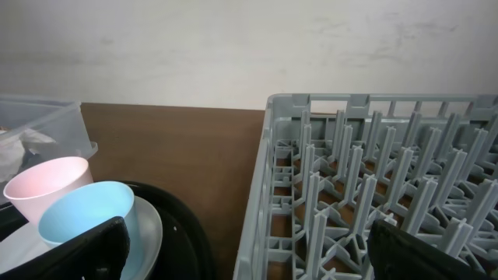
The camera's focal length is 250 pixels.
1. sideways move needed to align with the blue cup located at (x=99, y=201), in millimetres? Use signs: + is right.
-152
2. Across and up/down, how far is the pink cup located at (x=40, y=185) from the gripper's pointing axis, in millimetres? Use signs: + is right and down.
(-234, 94)
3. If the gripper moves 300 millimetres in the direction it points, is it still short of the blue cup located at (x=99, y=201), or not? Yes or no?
No.
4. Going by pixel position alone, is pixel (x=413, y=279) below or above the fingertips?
Below.
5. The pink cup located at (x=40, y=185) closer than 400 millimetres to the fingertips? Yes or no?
Yes.
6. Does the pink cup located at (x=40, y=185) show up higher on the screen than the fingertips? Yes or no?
Yes.
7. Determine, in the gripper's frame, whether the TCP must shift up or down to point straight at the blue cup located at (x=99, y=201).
down
